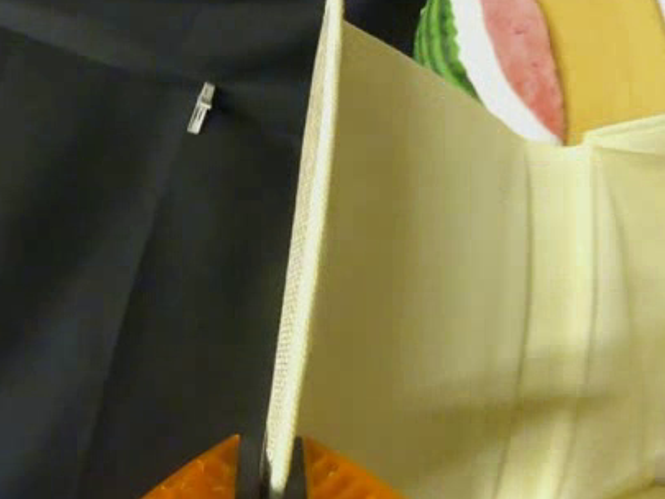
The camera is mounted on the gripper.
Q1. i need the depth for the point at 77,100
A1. I'd estimate 85.2cm.

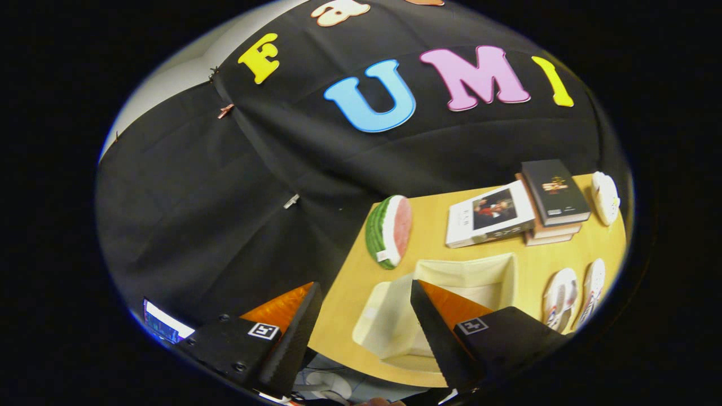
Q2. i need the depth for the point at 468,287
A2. I'd estimate 35.7cm.

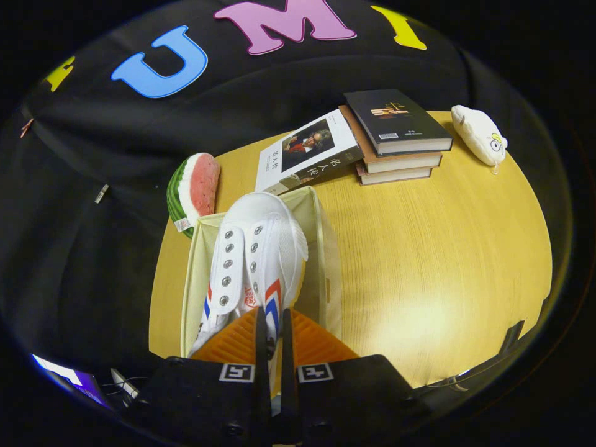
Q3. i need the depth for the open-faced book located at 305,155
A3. I'd estimate 41.3cm.

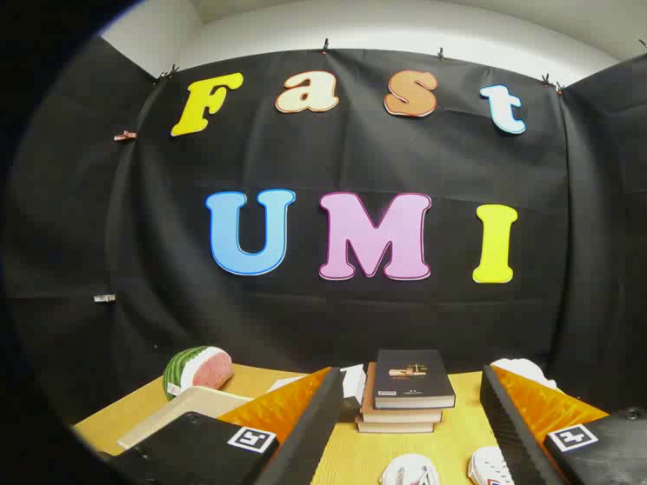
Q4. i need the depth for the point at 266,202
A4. I'd estimate 94.2cm.

